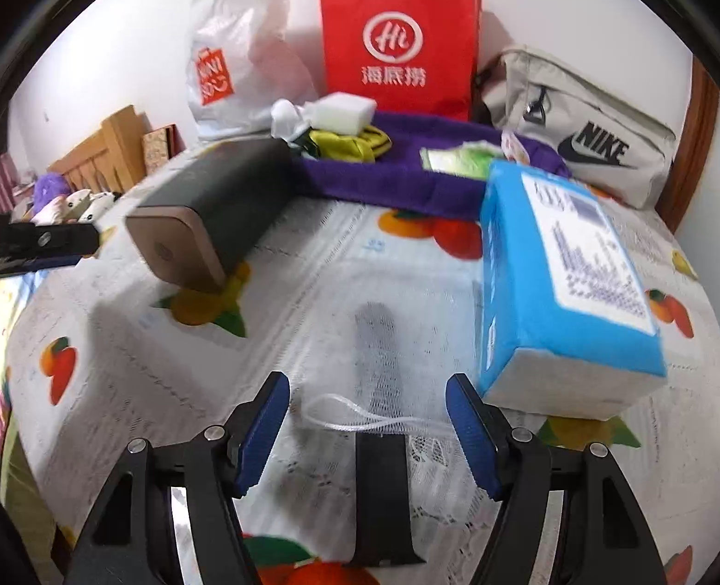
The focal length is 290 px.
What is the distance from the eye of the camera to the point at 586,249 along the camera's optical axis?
0.107 metres

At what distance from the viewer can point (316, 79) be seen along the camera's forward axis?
39.3 cm

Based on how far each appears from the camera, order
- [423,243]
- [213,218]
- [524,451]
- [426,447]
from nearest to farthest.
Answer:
[524,451]
[426,447]
[213,218]
[423,243]

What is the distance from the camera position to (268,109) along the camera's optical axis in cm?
37.1

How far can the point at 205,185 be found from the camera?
0.492 ft

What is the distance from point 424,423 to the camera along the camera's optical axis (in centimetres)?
11.6

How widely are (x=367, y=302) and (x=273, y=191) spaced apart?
0.387 ft

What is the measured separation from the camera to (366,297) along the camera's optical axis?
167 millimetres

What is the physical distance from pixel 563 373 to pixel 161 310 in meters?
0.230

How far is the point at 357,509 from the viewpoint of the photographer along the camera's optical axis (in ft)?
0.297

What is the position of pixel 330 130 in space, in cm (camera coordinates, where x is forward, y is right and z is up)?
(25.4, -3.1, 16.4)

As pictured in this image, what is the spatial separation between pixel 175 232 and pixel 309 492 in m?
0.153

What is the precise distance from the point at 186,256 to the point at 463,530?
0.673ft

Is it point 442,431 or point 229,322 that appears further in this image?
point 229,322

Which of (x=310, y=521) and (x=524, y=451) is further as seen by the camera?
(x=310, y=521)

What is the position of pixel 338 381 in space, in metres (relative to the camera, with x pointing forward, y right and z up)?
(0.132, -0.011, -0.043)

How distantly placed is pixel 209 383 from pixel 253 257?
9.8cm

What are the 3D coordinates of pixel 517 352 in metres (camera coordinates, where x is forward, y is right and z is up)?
(0.082, 0.052, -0.020)

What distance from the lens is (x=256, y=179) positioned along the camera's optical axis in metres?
0.180

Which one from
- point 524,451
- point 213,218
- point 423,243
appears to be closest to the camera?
point 524,451

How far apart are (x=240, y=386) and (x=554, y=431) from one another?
162 mm

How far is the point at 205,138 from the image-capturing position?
1.434 feet

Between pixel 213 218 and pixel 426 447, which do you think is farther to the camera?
pixel 213 218
